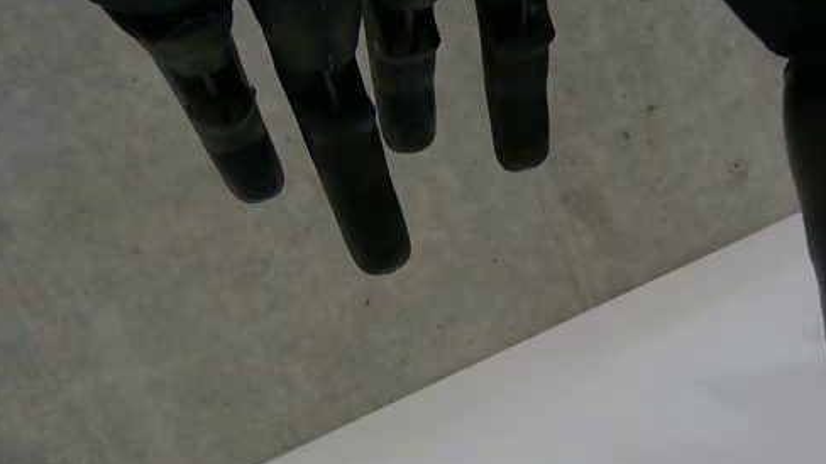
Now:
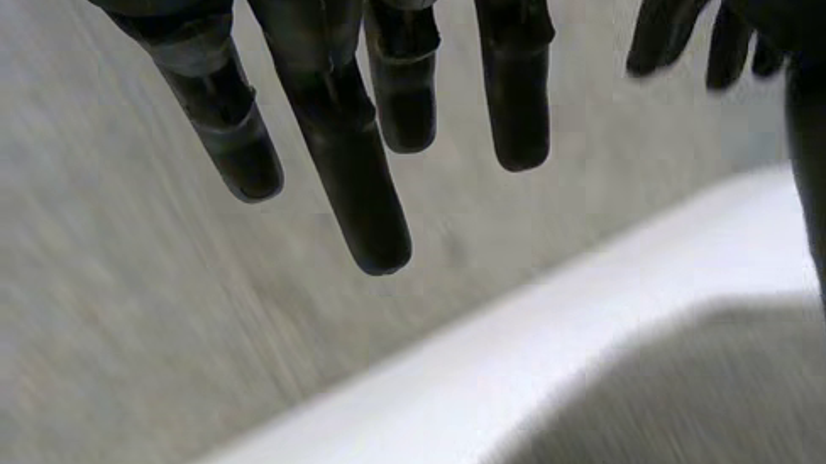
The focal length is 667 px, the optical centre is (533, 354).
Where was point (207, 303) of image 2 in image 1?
[525, 210]
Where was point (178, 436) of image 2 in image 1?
[495, 323]
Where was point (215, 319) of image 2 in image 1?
[530, 224]
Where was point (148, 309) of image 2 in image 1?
[481, 211]
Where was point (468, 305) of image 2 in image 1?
[744, 226]
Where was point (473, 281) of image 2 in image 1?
[751, 203]
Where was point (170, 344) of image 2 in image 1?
[494, 243]
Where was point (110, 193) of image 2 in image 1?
[460, 110]
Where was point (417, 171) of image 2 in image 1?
[709, 93]
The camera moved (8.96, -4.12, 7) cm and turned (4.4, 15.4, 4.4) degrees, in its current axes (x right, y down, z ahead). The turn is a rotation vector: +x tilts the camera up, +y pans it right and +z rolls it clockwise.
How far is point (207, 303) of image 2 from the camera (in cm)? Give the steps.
Match in image 1: (525, 210)
Lens distortion: small
Without the rotation = (525, 210) rotated by (-4.4, -15.4, -4.4) degrees = (333, 266)
Disparity in x = 333 − 207 = 126 px
Pixels from centre = 333 − 533 = -200 px
Depth = (focal length × move right − pixels from centre × move ahead) ÷ disparity = (667 × 8.96 − (-200) × 7) ÷ 126 = (5976.32 − (-1400)) ÷ 126 = 7376.32 ÷ 126 = 58.5 cm
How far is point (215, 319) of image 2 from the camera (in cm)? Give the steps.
Match in image 1: (530, 224)
Lens distortion: small
Without the rotation = (530, 224) rotated by (-4.4, -15.4, -4.4) degrees = (339, 280)
Disparity in x = 339 − 215 = 124 px
Pixels from centre = 339 − 533 = -194 px
Depth = (focal length × move right − pixels from centre × move ahead) ÷ disparity = (667 × 8.96 − (-194) × 7) ÷ 124 = (5976.32 − (-1358)) ÷ 124 = 7334.32 ÷ 124 = 59.1 cm
